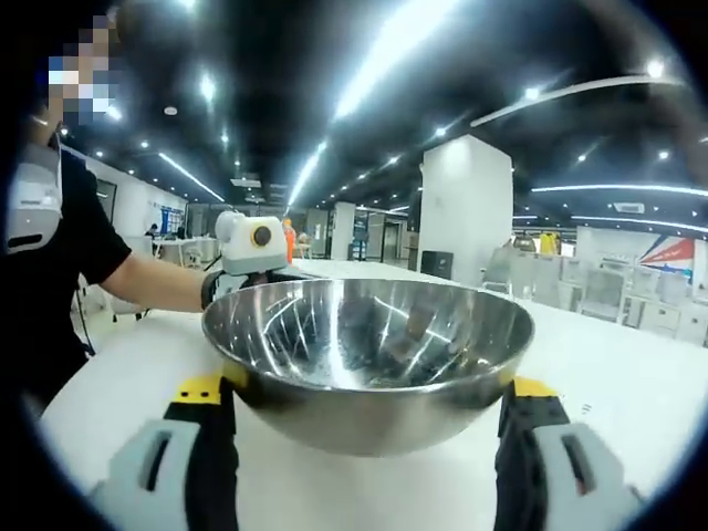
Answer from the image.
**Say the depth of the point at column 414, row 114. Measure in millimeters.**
Its depth is about 2775 mm.

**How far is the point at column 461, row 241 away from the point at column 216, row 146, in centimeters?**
Somewhere around 502.2 cm.

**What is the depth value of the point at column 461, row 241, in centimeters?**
Looks like 281.6 cm.

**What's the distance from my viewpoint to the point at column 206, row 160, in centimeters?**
432.6 cm, roughly.

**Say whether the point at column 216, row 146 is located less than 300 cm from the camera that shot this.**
nope

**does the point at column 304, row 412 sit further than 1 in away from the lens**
yep

